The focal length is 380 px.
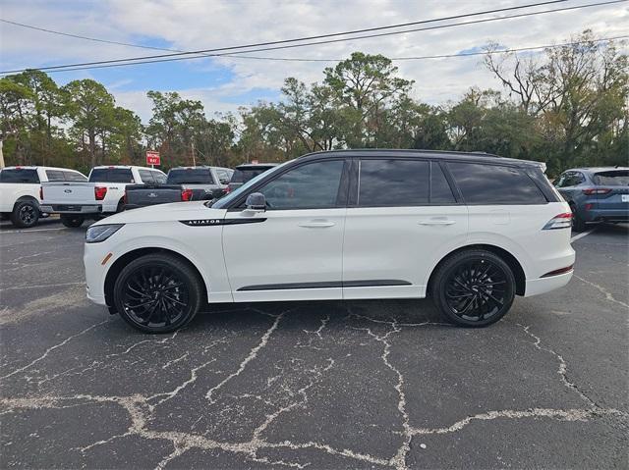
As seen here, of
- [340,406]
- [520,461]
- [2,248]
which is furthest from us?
[2,248]

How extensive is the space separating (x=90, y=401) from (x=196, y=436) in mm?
913

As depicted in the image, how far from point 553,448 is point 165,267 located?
127 inches

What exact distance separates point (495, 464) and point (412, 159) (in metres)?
2.67

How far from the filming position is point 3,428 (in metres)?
2.37

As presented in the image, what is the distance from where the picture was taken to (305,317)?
406 centimetres

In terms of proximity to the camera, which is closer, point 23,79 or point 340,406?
point 340,406

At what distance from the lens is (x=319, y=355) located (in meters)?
3.25

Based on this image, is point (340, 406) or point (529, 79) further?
point (529, 79)

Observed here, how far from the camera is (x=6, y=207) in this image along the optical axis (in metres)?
10.8

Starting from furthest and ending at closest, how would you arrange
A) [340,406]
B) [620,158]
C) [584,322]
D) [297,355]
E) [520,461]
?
[620,158] → [584,322] → [297,355] → [340,406] → [520,461]

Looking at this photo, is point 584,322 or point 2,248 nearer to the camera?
point 584,322

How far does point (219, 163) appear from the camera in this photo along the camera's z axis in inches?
1983

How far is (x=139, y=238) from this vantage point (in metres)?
3.53

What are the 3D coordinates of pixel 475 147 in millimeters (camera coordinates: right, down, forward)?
(15144, -8244, 35656)

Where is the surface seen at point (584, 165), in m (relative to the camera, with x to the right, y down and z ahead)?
(24.49, -6.33, 34.34)

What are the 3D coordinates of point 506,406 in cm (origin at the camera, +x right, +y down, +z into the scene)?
(130, 116, 255)

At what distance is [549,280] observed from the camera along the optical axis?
3760mm

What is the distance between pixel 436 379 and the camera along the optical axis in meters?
2.88

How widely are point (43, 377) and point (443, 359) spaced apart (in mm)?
3214

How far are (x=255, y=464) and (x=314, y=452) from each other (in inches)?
13.4

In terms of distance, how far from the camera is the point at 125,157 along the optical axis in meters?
47.8

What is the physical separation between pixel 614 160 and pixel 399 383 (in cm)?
4131
